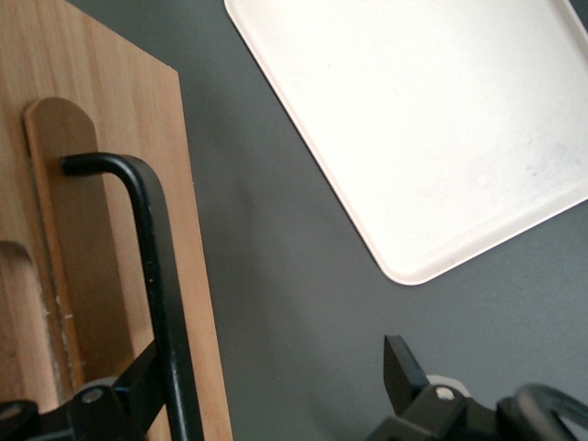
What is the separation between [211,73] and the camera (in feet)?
1.28

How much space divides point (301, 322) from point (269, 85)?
26.9 centimetres

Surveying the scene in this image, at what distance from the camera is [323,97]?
37.4cm

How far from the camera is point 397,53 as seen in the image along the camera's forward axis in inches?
14.05

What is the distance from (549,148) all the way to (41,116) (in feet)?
1.34

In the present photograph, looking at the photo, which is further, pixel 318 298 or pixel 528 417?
pixel 318 298

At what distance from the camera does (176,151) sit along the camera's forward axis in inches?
9.47

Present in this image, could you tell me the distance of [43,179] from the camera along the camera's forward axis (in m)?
0.12

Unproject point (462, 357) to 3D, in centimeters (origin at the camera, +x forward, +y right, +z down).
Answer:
(38.8, 18.1, 15.1)

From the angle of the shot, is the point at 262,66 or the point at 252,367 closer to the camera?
the point at 262,66

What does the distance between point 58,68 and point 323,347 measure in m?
0.36

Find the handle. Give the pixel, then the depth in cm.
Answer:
(161, 276), 12.3 cm

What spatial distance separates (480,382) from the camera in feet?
1.27

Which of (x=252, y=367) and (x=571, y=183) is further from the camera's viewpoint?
(x=252, y=367)

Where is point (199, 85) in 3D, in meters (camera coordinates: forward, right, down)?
(0.394, -0.110, -0.151)

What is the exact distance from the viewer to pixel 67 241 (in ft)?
0.43

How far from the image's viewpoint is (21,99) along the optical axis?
0.415ft

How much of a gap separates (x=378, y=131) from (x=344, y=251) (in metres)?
0.13
